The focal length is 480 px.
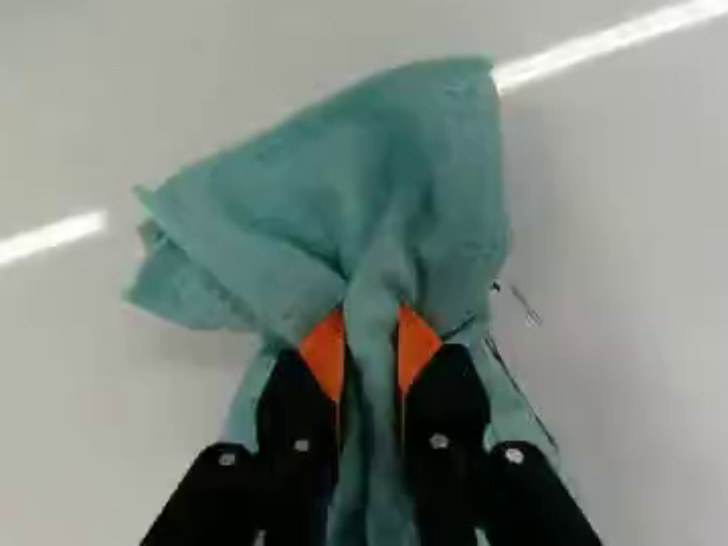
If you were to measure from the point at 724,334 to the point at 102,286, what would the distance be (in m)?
0.277

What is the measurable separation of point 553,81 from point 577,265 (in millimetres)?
86

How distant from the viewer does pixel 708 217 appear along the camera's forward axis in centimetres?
20.6

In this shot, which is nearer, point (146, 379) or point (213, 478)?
point (213, 478)

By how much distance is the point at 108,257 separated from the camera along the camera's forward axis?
229 mm

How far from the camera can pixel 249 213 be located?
0.506 ft

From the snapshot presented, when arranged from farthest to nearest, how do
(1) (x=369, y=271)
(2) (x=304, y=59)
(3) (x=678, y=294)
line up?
(2) (x=304, y=59)
(3) (x=678, y=294)
(1) (x=369, y=271)

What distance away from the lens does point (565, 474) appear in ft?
0.664

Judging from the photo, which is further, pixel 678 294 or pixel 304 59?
pixel 304 59

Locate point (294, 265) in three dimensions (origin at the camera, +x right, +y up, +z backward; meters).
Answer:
(-0.022, 0.002, -0.150)

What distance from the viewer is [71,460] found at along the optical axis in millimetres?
220

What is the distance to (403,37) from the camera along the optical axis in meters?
0.227

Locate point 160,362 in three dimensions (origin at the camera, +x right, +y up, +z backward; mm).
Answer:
(-93, -41, -221)

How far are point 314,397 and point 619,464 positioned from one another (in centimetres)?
15.1

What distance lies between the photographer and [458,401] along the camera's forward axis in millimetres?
116

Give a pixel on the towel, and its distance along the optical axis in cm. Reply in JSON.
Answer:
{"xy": [379, 180], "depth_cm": 15.1}

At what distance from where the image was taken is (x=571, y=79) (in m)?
0.218

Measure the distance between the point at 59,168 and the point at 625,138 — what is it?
0.270 m
